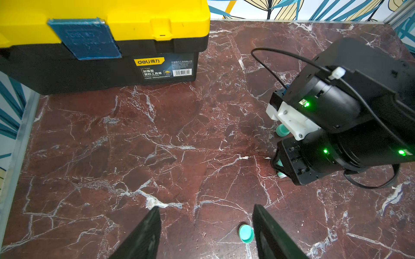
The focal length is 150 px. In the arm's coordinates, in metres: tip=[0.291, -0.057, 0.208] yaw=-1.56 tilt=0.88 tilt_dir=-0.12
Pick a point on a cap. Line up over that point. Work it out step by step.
Cap: pixel (246, 233)
Spot straight below the gripper: (191, 200)
Gap right in the picture ≈ 0.101 m
Gap up in the picture ≈ -0.054 m
Picture right, in the arm's axes = (cos(yaw), sin(yaw)) = (cos(-1.56), sin(-1.56)) = (0.011, -1.000)
Picture up, in the arm's axes = (-sin(yaw), cos(yaw)) = (1.000, 0.011)
Move = gap right × picture right + gap up × picture up = 0.101 × (0.011, -1.000) + (-0.054) × (1.000, 0.011) = (-0.053, -0.102) m
Goal = tip + move = (0.291, -0.057) + (-0.053, -0.102) = (0.238, -0.159) m
Distance to move = √((-0.053)² + (-0.102)²) = 0.115 m
Already lined up (within 0.02 m)? 0.115 ≥ 0.02, so no
